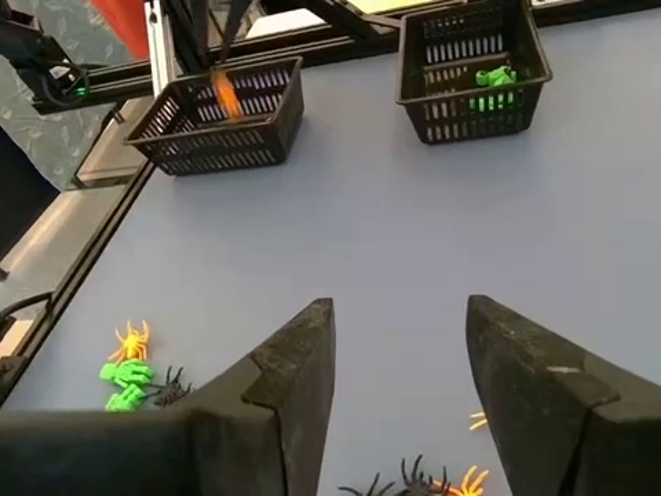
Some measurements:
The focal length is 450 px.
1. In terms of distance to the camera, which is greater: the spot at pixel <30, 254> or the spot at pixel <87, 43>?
That would be the spot at pixel <87, 43>.
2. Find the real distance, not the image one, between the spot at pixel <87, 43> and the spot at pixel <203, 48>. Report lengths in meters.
I'd say 2.19 meters.
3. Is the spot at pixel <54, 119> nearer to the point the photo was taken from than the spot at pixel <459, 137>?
no
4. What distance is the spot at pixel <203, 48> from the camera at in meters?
0.55 meters, roughly.
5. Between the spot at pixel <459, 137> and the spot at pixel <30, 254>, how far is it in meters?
About 2.02 meters apart.
